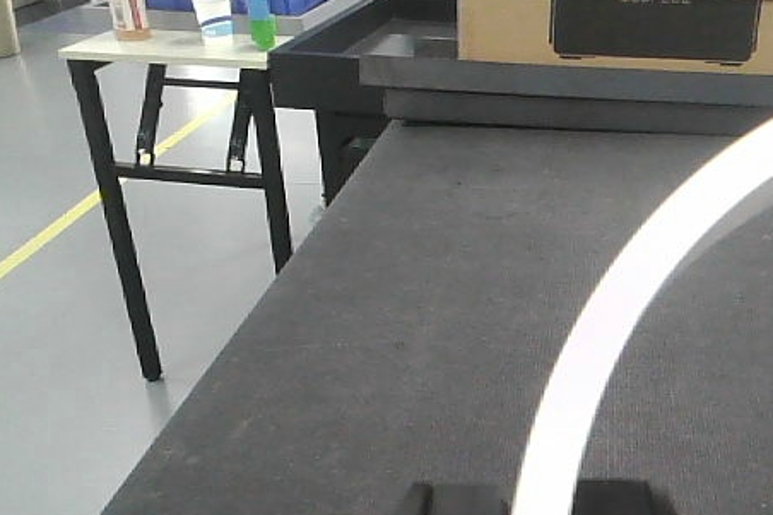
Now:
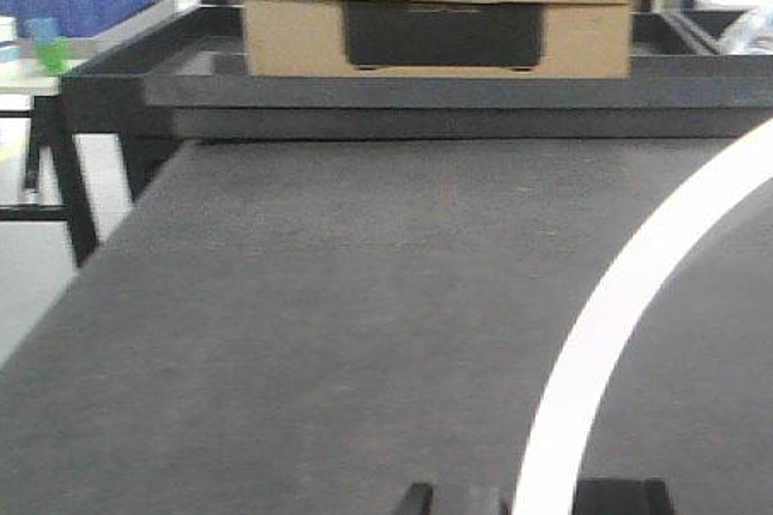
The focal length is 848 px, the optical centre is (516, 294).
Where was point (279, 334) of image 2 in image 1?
[499, 318]
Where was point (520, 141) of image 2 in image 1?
[722, 138]
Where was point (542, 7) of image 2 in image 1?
[759, 0]
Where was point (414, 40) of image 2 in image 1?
[624, 30]
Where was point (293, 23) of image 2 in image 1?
[506, 9]
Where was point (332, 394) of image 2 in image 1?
hidden
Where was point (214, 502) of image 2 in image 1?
[454, 480]
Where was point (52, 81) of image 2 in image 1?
[263, 56]
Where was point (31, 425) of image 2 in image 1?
[278, 385]
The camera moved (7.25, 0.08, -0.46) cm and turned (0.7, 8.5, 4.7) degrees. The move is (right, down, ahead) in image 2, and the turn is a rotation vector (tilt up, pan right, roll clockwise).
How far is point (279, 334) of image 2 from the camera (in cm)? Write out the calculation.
Match in image 1: (499, 318)
Lens distortion: small
Without the rotation = (499, 318) rotated by (-0.7, -8.5, -4.7) degrees = (374, 335)
Shift in x = 374 - 279 = 95 px
Pixels from centre = 374 - 516 = -142 px
Depth = (focal length · move right - pixels from centre · move ahead) / shift = (848 · 7.25 - (-142) · (-0.46)) / 95 = (6148 - 65.32) / 95 = 6082.68 / 95 = 64.0 cm
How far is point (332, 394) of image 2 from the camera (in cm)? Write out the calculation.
Match in image 1: hidden, so can't triangulate
Depth ≈ 58.0 cm
